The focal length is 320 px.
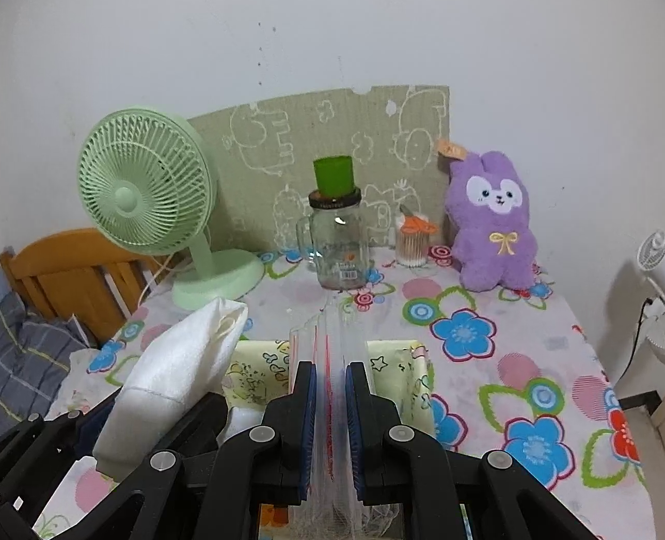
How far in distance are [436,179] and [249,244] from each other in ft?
1.218

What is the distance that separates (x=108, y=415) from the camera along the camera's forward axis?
10.5 centimetres

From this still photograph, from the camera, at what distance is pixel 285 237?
1.958ft

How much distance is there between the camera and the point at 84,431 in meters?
0.089

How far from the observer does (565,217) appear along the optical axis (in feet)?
1.588

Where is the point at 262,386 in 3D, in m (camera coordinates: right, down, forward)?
(-0.061, 0.101, 0.259)

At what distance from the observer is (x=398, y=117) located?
45.9 cm

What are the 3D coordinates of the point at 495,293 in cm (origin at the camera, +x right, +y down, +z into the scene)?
(23.4, 3.1, 41.4)

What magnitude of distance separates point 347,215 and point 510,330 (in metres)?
0.256

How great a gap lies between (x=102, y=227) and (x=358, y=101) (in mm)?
434

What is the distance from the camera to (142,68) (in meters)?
0.436

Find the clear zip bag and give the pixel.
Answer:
(328, 351)

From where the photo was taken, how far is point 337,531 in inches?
3.72

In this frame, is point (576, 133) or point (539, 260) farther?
point (539, 260)

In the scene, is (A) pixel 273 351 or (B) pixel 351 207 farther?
(B) pixel 351 207

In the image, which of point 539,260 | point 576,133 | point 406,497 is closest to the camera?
point 406,497

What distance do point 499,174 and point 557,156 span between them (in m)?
0.154

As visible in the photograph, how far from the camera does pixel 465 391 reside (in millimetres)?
283
